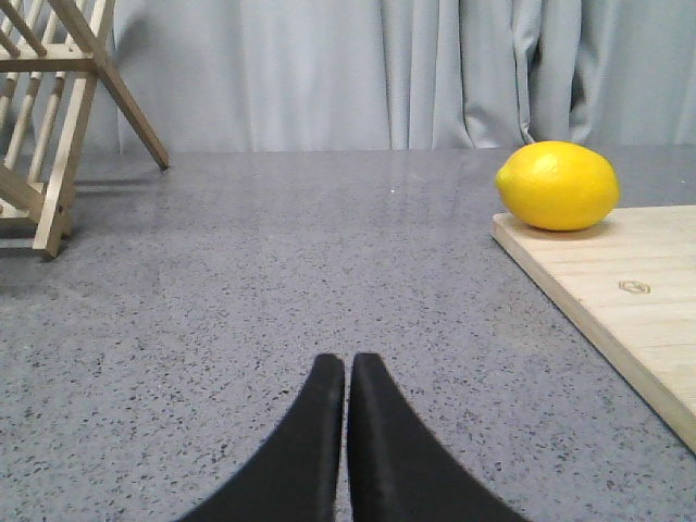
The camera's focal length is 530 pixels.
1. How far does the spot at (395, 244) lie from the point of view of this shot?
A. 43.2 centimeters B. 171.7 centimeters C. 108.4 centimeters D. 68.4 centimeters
A. 43.2 centimeters
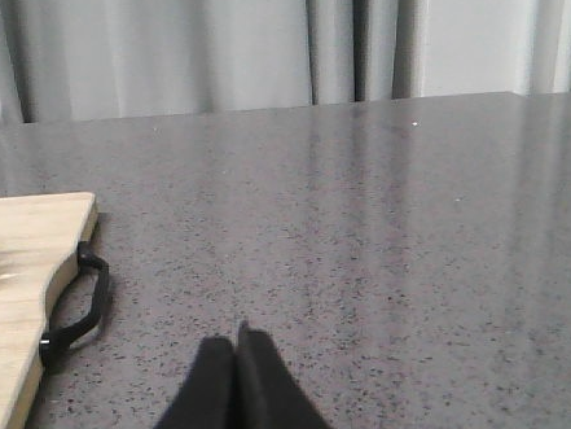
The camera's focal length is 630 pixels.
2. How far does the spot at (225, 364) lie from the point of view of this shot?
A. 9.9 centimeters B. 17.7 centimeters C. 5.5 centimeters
A. 9.9 centimeters
